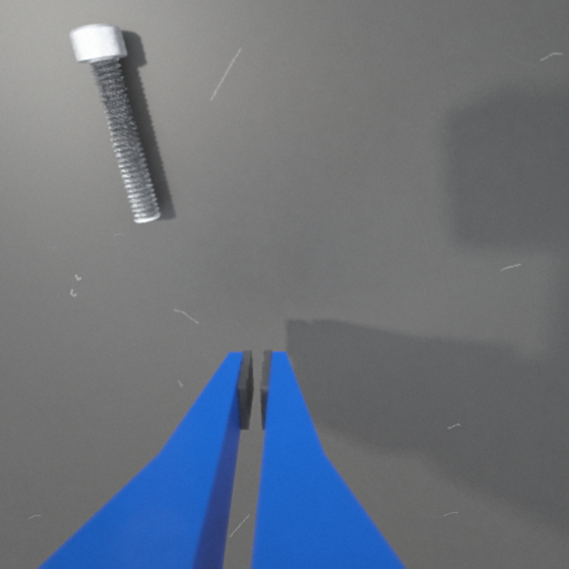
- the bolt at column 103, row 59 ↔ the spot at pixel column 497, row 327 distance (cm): 14.5
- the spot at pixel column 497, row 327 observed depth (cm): 16.0
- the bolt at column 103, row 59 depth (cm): 11.5
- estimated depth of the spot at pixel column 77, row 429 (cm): 17.3
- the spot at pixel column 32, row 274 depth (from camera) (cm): 14.8
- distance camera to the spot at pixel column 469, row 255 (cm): 14.9
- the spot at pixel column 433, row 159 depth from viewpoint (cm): 13.7
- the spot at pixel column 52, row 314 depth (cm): 15.4
